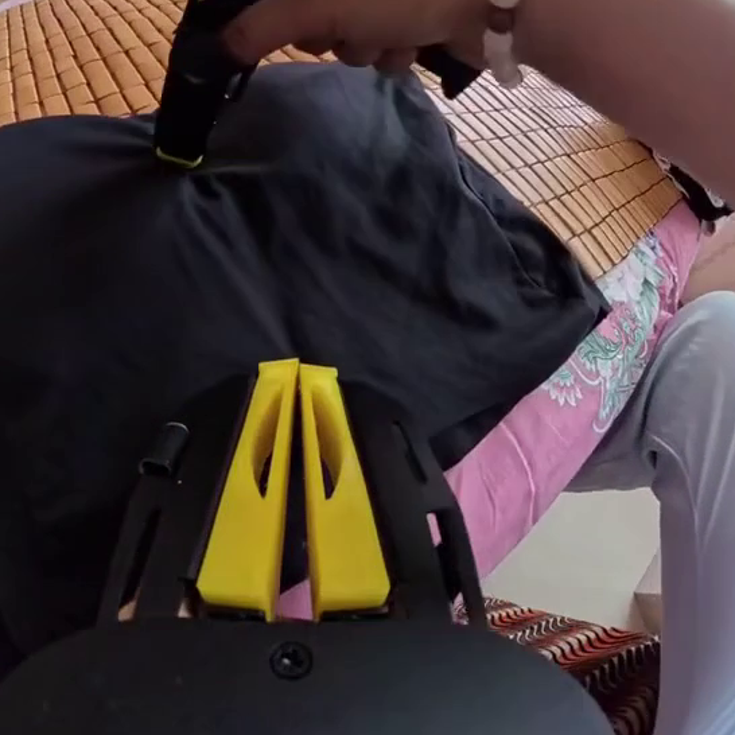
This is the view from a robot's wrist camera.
1. In the actual world, the point at (x=549, y=288) is how far from the point at (x=357, y=610)? Tell me briefly.
roughly 243 mm
2. In the actual world, the point at (x=139, y=164) is how far from the point at (x=551, y=626)? Tell me briefly.
roughly 703 mm
3. In the actual world, the point at (x=506, y=517) is how far from the point at (x=335, y=191)? Tell me briefly.
roughly 220 mm
4. Checking: how far is the point at (x=357, y=610) from my camera right now? Tell me briefly.
Looks like 62 mm.
